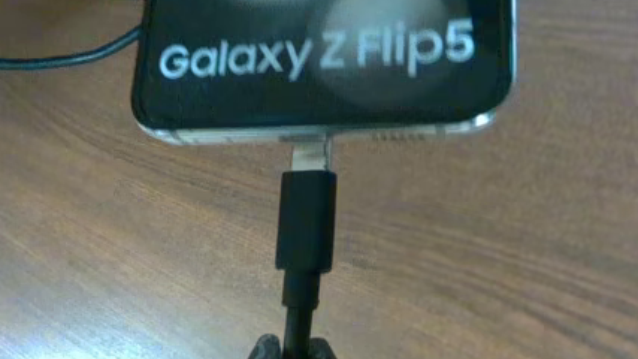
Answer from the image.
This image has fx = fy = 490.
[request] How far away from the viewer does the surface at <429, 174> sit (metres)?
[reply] 0.305 metres
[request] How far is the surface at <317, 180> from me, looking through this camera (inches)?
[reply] 3.8 inches
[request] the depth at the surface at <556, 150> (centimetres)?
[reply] 28.1 centimetres
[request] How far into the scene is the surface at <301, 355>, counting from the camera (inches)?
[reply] 3.4 inches
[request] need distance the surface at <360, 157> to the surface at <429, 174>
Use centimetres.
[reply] 4.8 centimetres
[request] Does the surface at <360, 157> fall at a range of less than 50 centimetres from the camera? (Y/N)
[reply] Y
